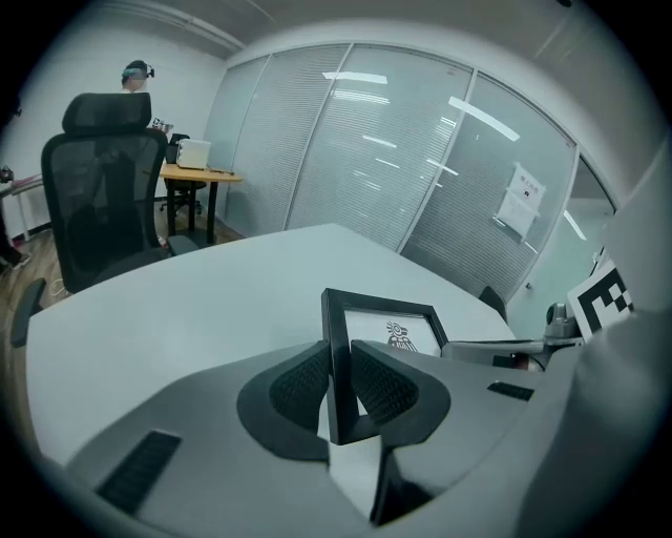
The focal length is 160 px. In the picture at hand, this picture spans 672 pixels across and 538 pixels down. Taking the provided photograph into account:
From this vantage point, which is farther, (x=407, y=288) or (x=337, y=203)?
(x=337, y=203)

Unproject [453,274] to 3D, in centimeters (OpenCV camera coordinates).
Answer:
(99.1, 7.7, 119.3)

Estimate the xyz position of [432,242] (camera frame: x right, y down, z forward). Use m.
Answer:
(0.773, -0.195, 1.187)

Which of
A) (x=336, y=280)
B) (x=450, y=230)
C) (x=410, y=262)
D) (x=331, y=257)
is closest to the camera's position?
(x=336, y=280)

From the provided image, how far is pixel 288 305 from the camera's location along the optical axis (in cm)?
27.4

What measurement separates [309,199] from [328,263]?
1.22 meters

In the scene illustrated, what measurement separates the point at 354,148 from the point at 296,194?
2.282 feet

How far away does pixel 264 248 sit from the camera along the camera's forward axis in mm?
377

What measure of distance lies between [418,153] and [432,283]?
1044mm

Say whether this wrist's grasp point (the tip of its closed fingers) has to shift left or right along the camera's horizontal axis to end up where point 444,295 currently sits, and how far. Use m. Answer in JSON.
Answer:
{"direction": "right", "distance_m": 0.409}

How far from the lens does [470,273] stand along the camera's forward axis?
1.13 m

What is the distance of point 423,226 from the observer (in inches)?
46.23

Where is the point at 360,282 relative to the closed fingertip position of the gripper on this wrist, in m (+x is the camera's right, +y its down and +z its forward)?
(0.053, -0.010, 0.308)

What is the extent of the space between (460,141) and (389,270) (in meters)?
1.27

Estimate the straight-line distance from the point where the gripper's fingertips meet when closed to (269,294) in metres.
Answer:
0.21

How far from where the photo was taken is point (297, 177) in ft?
4.62

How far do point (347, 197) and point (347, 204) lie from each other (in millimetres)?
64

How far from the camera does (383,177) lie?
1.16 m

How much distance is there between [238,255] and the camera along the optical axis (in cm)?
32.0

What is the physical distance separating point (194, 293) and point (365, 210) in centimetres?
129.5

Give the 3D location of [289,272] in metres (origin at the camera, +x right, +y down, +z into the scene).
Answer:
(-0.108, 0.015, 0.345)

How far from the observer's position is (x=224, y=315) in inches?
8.12

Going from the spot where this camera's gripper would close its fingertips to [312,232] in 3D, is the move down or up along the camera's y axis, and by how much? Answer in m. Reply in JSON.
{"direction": "up", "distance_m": 0.176}

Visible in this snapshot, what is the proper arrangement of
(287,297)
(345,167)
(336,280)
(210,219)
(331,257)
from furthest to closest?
(210,219)
(345,167)
(331,257)
(336,280)
(287,297)

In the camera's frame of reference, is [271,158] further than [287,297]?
Yes

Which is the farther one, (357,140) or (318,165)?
(318,165)

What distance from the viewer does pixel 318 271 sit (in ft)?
1.28
